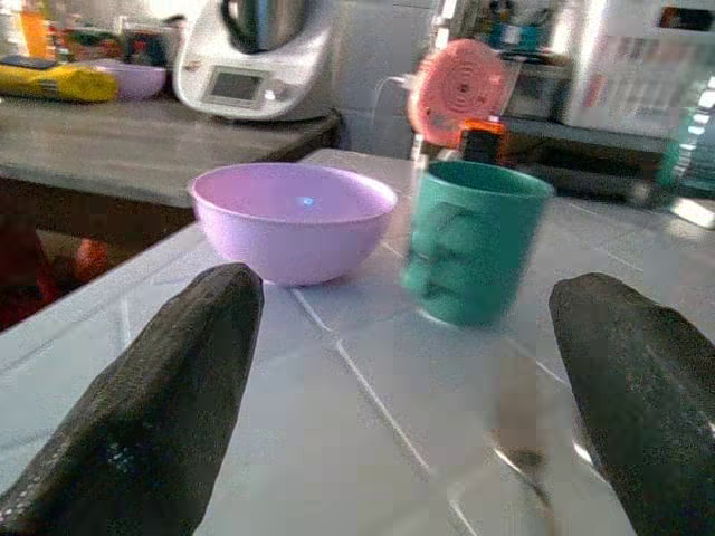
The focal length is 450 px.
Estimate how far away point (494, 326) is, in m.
0.293
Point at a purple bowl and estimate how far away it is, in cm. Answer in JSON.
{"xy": [302, 222], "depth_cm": 26.9}
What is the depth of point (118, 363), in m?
0.064
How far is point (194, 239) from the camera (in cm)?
36.8
